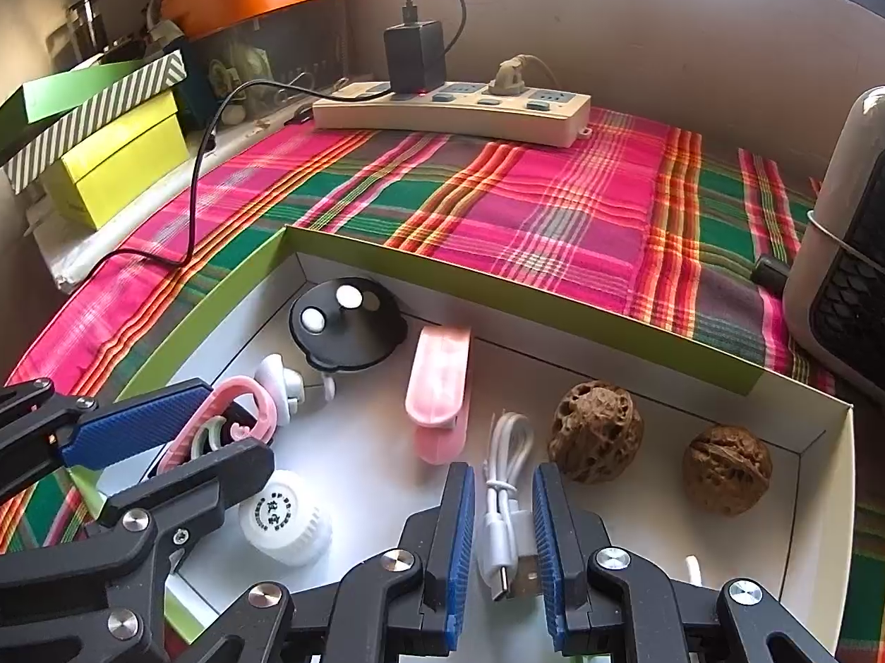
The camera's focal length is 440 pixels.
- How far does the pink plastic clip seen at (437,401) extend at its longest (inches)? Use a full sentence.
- Measured along its longest side, the pink plastic clip seen at (437,401) is about 1.8 inches.
